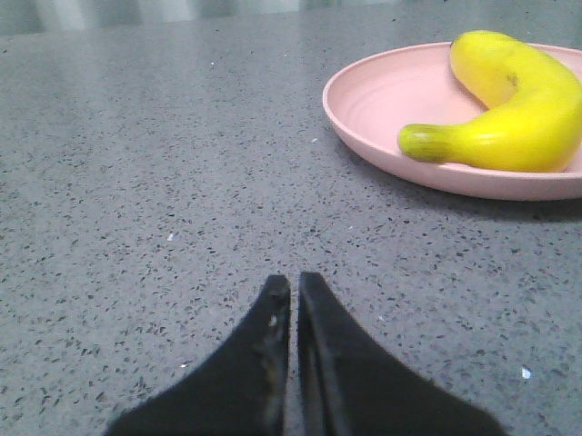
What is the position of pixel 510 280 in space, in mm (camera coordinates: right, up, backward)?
(87, -32, -179)

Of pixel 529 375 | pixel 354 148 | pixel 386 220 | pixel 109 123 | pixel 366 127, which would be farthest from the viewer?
pixel 109 123

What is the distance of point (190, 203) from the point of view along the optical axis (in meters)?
0.235

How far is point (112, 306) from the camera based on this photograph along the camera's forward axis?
177 millimetres

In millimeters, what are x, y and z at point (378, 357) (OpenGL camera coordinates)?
(14, -26, -73)

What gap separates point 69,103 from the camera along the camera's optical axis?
1.201 ft

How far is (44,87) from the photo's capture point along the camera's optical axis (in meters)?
0.401

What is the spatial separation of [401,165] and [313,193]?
51 mm

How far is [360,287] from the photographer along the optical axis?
0.588 ft

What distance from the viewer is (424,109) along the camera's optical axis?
31.0 centimetres

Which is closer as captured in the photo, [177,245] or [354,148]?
[177,245]

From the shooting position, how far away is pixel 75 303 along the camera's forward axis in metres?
0.179

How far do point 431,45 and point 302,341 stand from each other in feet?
0.982

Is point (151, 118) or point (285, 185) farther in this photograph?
point (151, 118)

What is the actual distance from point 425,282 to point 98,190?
180 mm

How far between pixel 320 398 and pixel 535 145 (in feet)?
0.560

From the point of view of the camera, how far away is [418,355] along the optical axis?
15.2 cm

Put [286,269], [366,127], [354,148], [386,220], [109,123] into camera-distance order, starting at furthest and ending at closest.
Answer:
[109,123]
[366,127]
[354,148]
[386,220]
[286,269]

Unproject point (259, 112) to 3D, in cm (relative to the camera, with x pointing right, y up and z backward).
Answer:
(-2.4, 6.5, -33.2)

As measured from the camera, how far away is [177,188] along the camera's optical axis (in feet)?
0.815

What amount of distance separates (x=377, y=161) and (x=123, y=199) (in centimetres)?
13.6

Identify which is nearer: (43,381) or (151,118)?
(43,381)

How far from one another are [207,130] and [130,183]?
74mm
